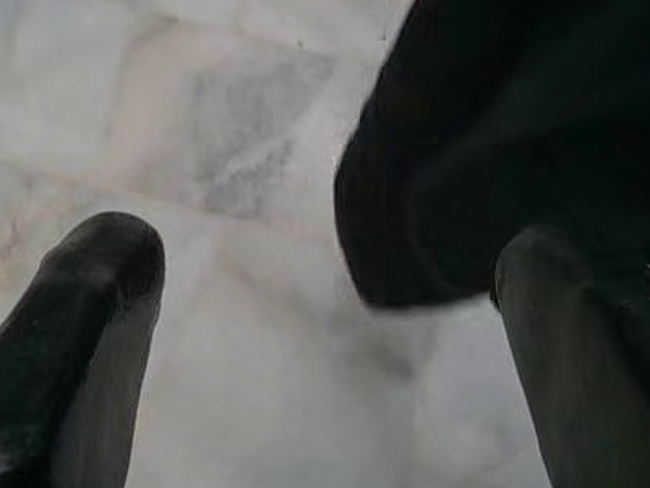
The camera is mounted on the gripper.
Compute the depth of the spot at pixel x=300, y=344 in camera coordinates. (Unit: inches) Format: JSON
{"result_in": 26.5}

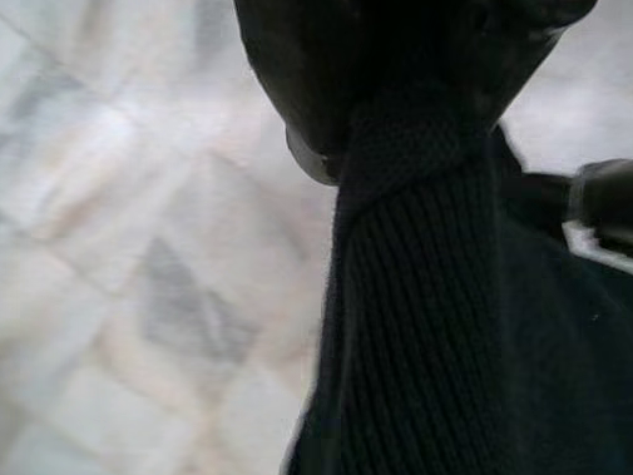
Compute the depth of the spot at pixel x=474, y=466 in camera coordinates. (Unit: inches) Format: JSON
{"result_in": 2.1}

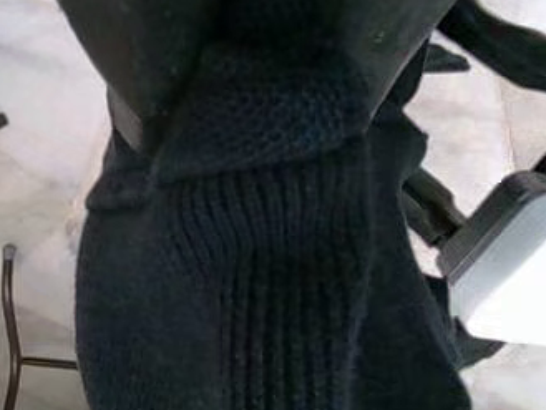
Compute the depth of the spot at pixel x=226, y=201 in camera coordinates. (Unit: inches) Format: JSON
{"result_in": 2.5}

